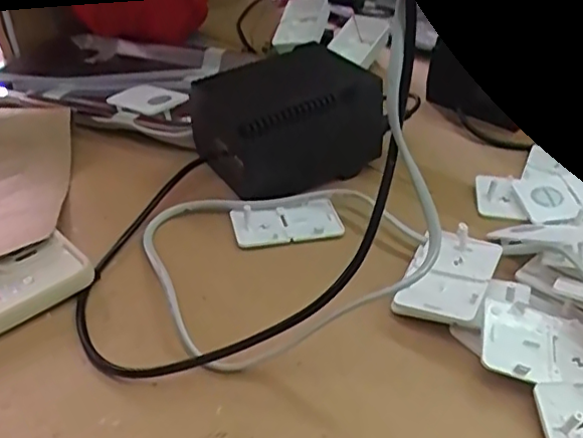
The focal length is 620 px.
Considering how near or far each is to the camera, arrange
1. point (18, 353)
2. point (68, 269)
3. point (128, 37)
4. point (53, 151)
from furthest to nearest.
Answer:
point (128, 37)
point (53, 151)
point (68, 269)
point (18, 353)

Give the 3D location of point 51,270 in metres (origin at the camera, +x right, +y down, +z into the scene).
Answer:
(-0.170, 0.037, 0.436)

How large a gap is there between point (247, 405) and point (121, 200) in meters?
0.273

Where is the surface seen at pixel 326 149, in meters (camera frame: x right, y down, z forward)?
(0.030, -0.061, 0.541)

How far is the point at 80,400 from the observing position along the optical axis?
35.4 centimetres

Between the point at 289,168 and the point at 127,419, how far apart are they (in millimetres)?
262

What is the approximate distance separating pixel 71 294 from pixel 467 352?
271 millimetres

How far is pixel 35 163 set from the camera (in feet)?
1.878

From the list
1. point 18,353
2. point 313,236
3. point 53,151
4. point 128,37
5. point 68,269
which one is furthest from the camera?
point 128,37

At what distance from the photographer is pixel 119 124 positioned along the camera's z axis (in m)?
0.628

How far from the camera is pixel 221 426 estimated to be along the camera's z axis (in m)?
0.349

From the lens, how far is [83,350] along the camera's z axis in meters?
0.395

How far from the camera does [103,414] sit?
0.348 m

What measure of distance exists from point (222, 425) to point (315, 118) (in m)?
0.276

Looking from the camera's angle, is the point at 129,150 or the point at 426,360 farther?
the point at 129,150

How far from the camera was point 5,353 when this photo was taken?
1.297 feet

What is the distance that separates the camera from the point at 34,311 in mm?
414

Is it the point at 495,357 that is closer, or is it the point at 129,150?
the point at 495,357

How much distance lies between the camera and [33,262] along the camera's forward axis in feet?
1.458

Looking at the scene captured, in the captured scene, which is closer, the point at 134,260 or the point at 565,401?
the point at 565,401

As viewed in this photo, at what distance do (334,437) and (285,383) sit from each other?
4.3 centimetres

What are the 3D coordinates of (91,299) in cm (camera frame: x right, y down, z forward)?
(-14.0, 5.7, 43.3)

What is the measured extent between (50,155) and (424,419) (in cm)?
42.1
